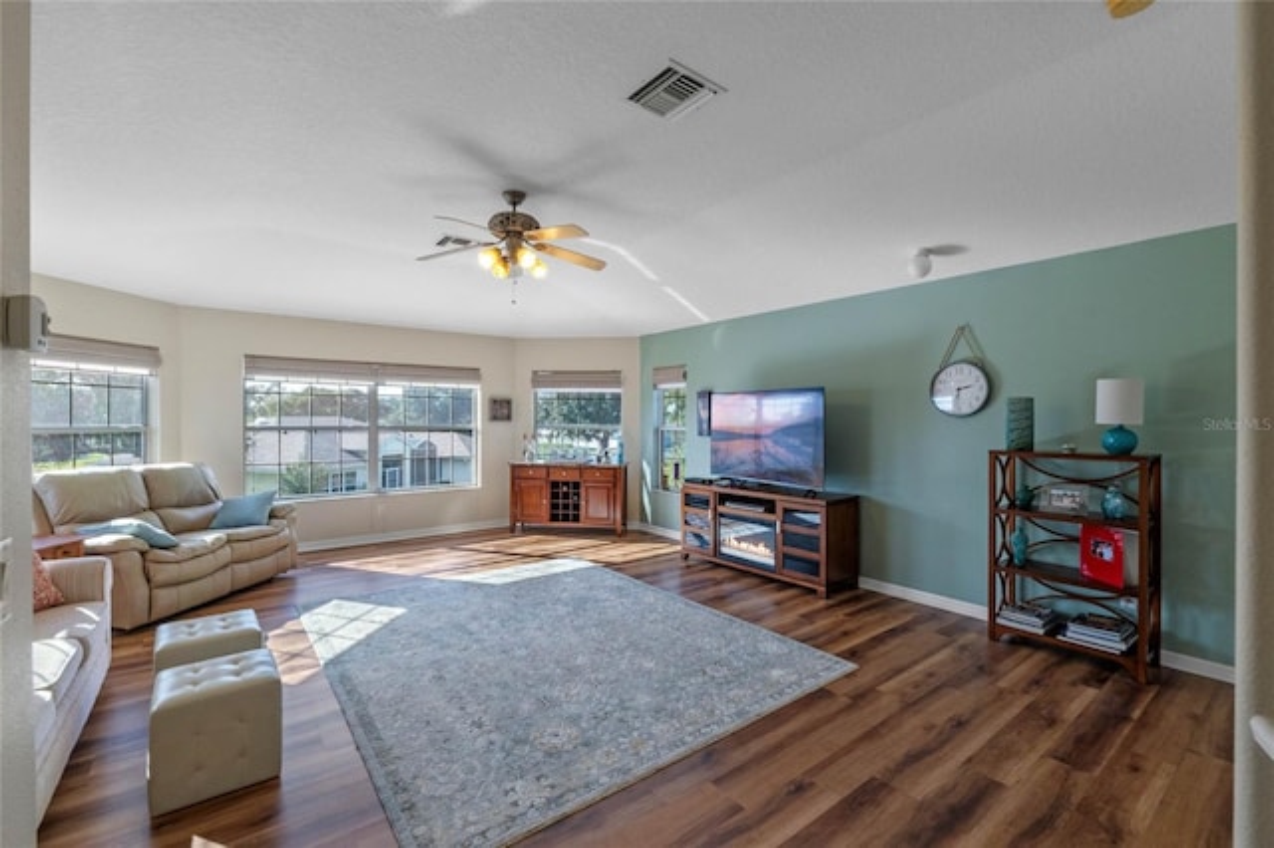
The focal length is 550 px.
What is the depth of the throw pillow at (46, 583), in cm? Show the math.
Edges: (37, 552), (37, 611)
Actual size ~ 29.7 cm
Size in pixels = 611 - 552 = 59 px
Distance = focal length * actual size / size in pixels = 550 * 29.7 / 59 = 276.9 cm
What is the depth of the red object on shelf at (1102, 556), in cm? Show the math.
Edges: (1102, 524), (1102, 585)
Actual size ~ 35.3 cm
Size in pixels = 585 - 524 = 61 px
Distance = focal length * actual size / size in pixels = 550 * 35.3 / 61 = 318.3 cm
